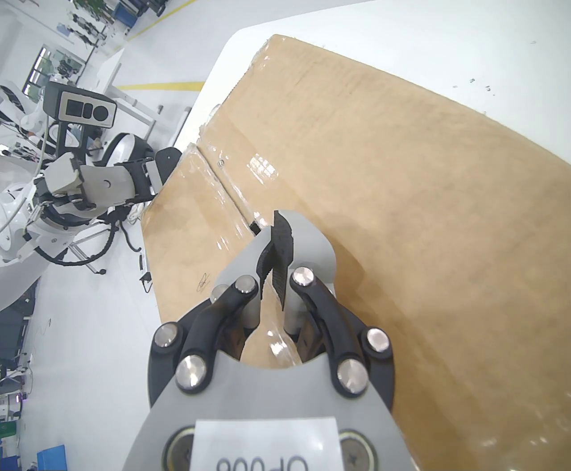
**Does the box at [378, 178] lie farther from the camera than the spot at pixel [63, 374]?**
nope

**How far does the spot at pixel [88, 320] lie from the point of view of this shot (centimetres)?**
214 centimetres

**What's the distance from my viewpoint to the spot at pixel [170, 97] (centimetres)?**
222 centimetres

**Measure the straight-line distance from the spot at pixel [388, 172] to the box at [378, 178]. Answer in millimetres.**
6 millimetres

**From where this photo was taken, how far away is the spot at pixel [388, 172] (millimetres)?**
119 millimetres

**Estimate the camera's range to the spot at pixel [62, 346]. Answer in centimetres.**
244 centimetres

